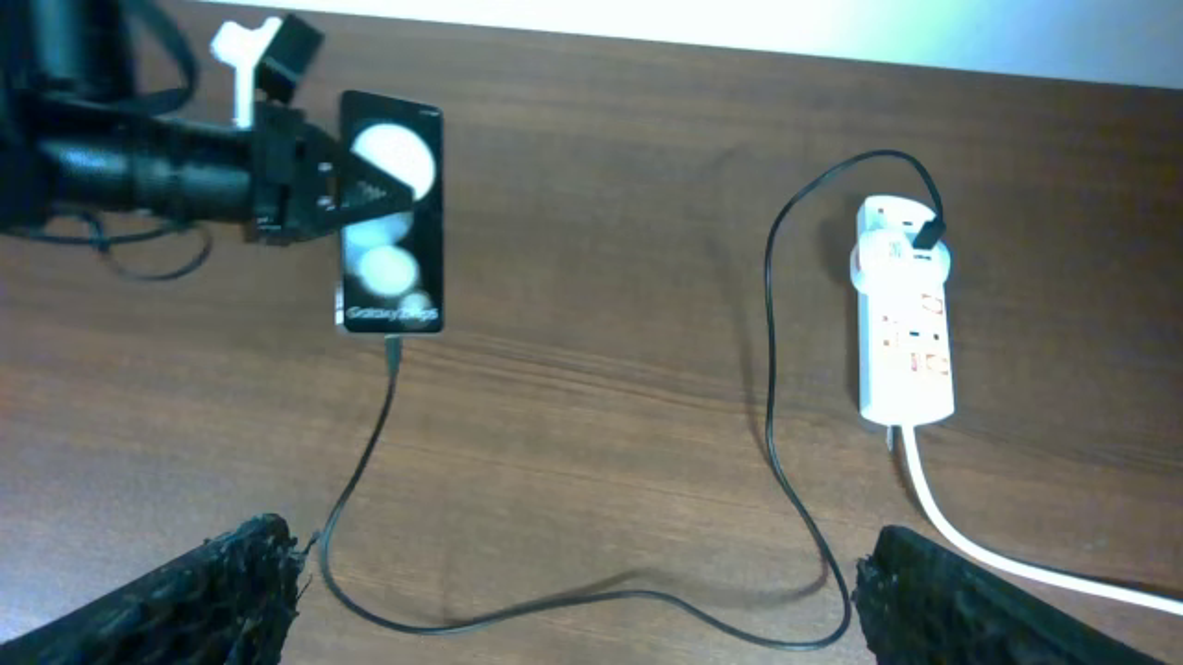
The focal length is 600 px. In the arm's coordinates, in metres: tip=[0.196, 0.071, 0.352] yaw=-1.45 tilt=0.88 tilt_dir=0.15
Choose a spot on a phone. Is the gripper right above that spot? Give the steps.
Phone: at (392, 128)
Going straight down, the gripper lands at: (599, 605)
Gap right in the picture ≈ -0.141 m
Gap up in the picture ≈ 0.290 m
Picture right, in the arm's axes = (cos(yaw), sin(yaw)) = (cos(-1.45), sin(-1.45)) = (0.121, -0.993)
Picture up, in the arm's axes = (-sin(yaw), cos(yaw)) = (0.993, 0.121)
Move = gap right × picture right + gap up × picture up = -0.141 × (0.121, -0.993) + 0.290 × (0.993, 0.121) = (0.271, 0.175) m
Target = tip + move = (0.196, 0.071) + (0.271, 0.175) = (0.467, 0.246) m
Distance to move = √(0.271² + 0.175²) = 0.323 m
Lined up (within 0.02 m)? 0.323 ≥ 0.02, so no
